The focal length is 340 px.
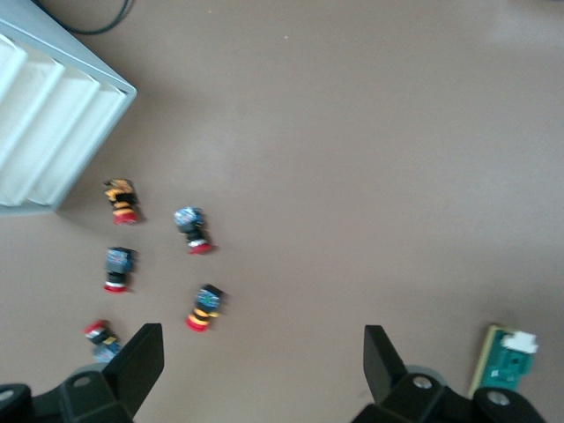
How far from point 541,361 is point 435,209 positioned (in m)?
0.283

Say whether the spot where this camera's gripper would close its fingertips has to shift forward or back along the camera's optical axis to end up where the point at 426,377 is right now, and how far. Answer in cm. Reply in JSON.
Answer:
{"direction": "back", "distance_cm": 5.8}

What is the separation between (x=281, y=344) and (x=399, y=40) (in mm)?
527

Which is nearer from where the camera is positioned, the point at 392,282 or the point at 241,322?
the point at 392,282

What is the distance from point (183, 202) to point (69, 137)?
0.209m

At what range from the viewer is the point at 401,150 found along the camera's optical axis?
531mm

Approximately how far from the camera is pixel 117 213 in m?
0.582

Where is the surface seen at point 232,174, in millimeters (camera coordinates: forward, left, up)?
(579, 89, 68)

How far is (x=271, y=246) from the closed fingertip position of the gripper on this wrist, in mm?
412

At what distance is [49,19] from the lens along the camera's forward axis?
0.579m

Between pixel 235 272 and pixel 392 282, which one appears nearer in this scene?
pixel 392 282

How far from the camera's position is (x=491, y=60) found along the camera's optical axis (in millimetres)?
501

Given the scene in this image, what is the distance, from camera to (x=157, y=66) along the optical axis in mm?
586

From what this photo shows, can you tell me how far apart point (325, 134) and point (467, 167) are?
0.731ft

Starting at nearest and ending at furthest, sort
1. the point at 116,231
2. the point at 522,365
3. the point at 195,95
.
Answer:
the point at 522,365 → the point at 195,95 → the point at 116,231

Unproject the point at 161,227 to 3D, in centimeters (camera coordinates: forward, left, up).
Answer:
(60.7, 21.9, -2.2)

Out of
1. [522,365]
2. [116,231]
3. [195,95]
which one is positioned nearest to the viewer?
[522,365]

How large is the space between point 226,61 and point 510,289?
0.579 m

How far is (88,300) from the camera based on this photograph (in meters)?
0.642

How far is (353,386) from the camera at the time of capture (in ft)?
1.869

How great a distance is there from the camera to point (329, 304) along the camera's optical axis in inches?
22.32

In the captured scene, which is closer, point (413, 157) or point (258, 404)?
point (413, 157)

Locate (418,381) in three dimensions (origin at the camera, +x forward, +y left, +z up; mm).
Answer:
(105, -41, -51)

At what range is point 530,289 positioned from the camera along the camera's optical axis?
516 mm

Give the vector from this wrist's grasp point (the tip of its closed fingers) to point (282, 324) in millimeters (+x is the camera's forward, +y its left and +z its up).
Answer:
(418, -6, -124)

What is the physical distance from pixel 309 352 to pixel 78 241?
0.470 metres

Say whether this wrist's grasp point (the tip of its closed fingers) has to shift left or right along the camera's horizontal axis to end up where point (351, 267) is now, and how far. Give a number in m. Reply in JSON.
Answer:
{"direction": "right", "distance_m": 0.119}
